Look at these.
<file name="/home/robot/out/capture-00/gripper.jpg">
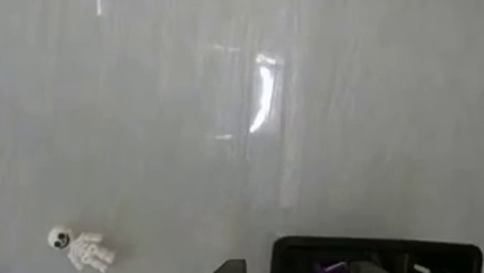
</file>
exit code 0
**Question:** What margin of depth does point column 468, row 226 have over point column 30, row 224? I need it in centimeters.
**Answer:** It's 4.5 cm farther away.

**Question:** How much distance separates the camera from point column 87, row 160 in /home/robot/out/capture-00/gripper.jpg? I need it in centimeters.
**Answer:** Point column 87, row 160 in /home/robot/out/capture-00/gripper.jpg sits about 26.8 cm away.

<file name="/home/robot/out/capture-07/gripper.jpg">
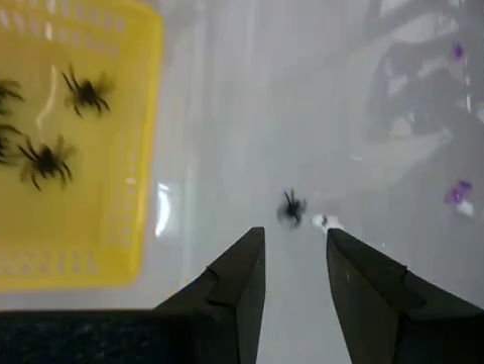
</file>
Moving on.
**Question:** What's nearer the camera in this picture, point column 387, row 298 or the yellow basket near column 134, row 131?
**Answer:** Looks like point column 387, row 298.

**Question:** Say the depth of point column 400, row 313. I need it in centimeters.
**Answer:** Close to 5.7 cm.

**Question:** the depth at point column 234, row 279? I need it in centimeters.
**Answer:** I'd say 7.0 cm.

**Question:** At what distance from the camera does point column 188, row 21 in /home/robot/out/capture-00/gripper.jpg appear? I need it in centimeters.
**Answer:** Around 27.8 cm.

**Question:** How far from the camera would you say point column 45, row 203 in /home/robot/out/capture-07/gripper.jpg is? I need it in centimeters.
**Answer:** 20.3 cm from the camera.

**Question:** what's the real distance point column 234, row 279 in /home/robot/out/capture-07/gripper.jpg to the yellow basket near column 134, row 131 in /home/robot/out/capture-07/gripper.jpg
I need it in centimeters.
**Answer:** I'd say 15.1 cm.

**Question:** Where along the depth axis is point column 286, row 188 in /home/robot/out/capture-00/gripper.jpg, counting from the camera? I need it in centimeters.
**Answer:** It's 28.7 cm away.

